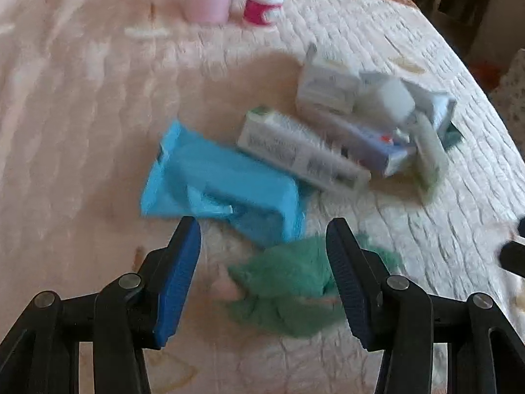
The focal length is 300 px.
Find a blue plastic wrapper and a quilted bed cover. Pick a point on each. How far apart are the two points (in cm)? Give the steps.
Blue plastic wrapper: at (202, 179), depth: about 20.5 cm
Quilted bed cover: at (31, 88), depth: about 25.4 cm
Difference across the image: about 23.0 cm
Depth difference = 25.4 - 20.5 = 4.9 cm
Straight-line distance = sqrt(difference across the image^2 + depth difference^2) = sqrt(23.0^2 + 4.9^2) = 23.5 cm
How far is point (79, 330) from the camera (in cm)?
6.1
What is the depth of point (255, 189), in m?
0.208
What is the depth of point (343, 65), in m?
0.252
